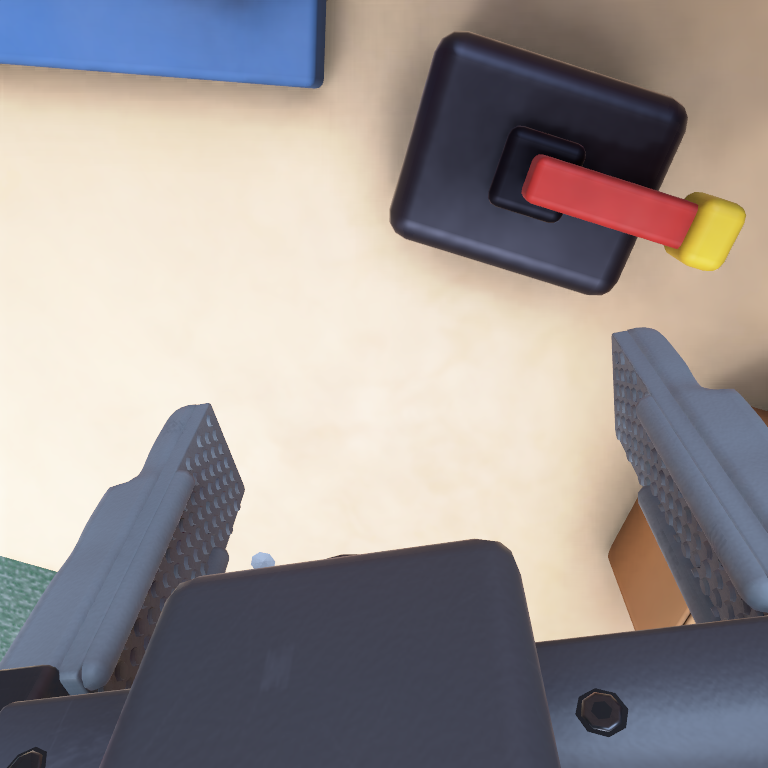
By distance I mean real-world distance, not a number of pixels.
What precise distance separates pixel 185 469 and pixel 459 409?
0.238 meters

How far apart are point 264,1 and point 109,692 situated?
27.0 cm

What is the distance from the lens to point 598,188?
21.9 centimetres

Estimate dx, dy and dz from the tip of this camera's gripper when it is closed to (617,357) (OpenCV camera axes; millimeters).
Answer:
(44, -14, -16)

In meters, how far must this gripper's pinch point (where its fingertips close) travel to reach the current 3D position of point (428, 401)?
0.203

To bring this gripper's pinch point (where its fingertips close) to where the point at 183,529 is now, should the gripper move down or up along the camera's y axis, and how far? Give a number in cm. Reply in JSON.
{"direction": "down", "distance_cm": 2.2}

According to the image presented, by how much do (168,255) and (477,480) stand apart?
21.2 cm

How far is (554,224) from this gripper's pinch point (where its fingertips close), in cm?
13.3

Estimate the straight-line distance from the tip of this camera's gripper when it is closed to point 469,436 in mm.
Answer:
214

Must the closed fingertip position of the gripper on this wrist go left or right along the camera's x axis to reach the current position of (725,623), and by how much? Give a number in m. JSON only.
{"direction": "right", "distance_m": 0.028}

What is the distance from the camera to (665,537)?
12.1cm

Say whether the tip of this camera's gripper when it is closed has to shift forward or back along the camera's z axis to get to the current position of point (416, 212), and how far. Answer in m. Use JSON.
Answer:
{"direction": "forward", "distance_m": 0.098}

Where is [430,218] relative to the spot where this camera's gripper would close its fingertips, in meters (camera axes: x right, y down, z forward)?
(0.011, -0.074, 0.099)

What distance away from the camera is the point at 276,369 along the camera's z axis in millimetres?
360

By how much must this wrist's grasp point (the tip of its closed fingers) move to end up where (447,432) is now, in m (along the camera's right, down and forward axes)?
(0.029, 0.020, 0.209)

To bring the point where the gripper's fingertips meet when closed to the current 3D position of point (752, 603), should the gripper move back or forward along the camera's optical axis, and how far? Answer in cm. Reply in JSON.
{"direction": "back", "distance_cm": 7.5}

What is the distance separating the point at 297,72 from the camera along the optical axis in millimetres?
273

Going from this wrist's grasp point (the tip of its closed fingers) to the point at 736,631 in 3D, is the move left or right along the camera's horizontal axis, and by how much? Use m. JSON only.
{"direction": "right", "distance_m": 0.029}

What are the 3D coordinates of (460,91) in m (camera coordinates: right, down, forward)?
(0.028, -0.108, 0.238)

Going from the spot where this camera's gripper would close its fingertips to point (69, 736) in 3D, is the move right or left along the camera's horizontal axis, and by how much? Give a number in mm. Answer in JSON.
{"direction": "left", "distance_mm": 42}
